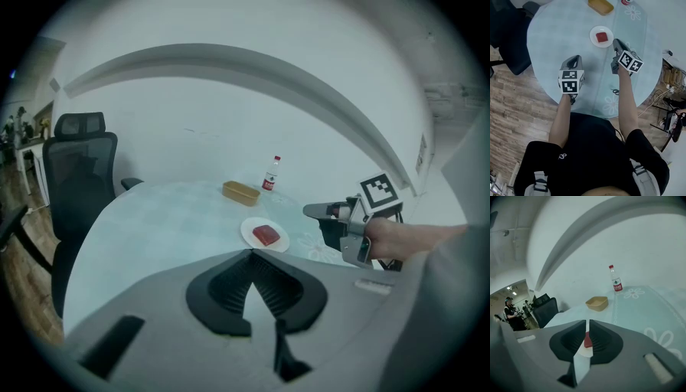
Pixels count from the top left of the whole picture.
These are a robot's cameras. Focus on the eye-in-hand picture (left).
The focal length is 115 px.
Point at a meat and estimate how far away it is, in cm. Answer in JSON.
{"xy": [266, 235], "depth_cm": 30.9}
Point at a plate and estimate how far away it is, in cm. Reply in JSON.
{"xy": [249, 229], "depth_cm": 33.9}
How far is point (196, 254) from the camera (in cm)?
21.8
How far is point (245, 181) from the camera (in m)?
0.81
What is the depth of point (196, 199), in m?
0.41
